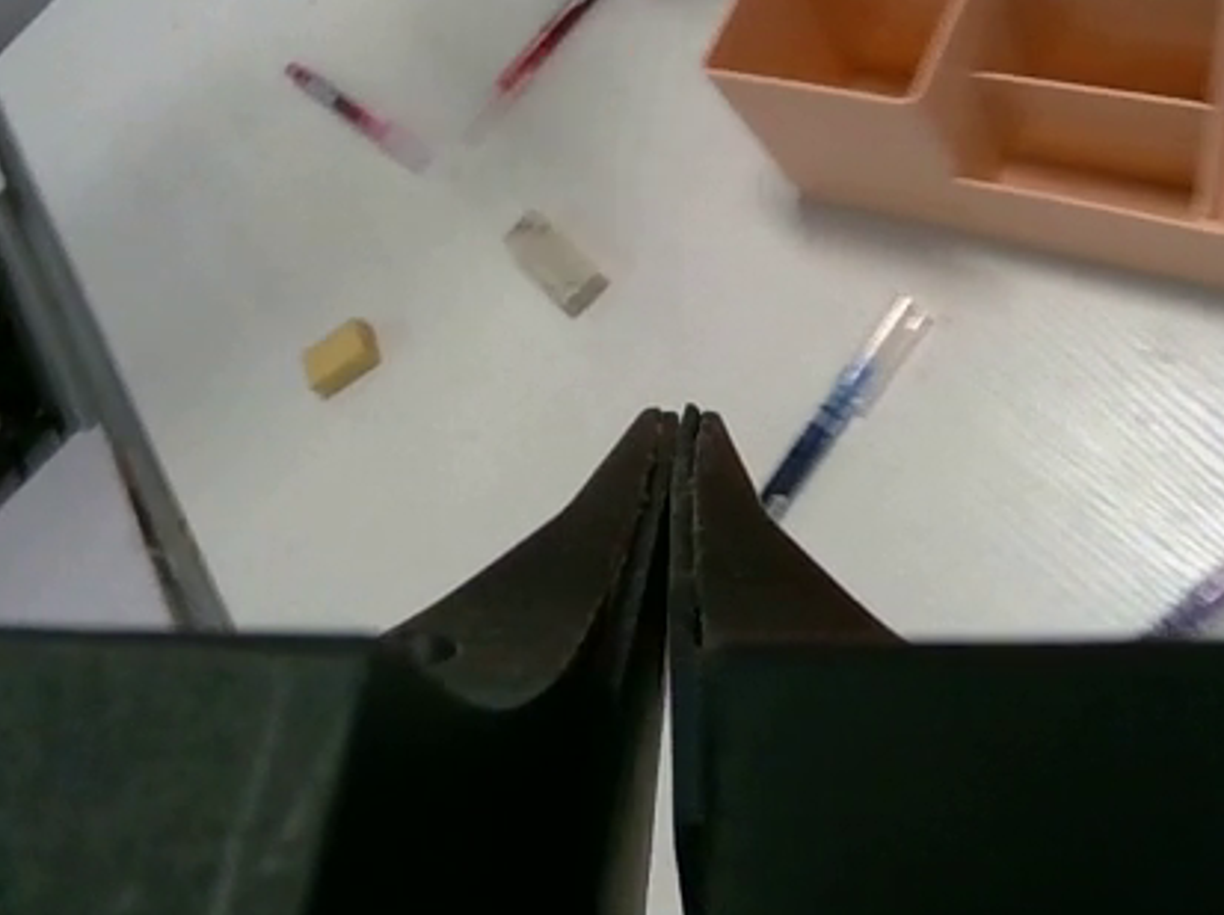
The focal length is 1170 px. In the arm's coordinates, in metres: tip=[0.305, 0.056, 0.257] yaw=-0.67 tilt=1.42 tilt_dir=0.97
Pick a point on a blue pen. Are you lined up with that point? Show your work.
Blue pen: at (863, 380)
Where the gripper would land, going straight down: (1047, 738)
Error right in the picture ≈ -0.050 m
Error up in the picture ≈ 0.125 m
Picture right, in the arm's axes = (cos(yaw), sin(yaw)) = (cos(-0.67), sin(-0.67)) = (0.784, -0.621)
Picture up, in the arm's axes = (-sin(yaw), cos(yaw)) = (0.621, 0.784)
Move = error right · picture right + error up · picture up = -0.050 · (0.784, -0.621) + 0.125 · (0.621, 0.784) = (0.038, 0.129) m
Target = tip + move = (0.305, 0.056) + (0.038, 0.129) = (0.343, 0.185) m
Distance to move = √(0.038² + 0.129²) = 0.134 m
Lined up (within 0.02 m)? 0.134 ≥ 0.02, so no
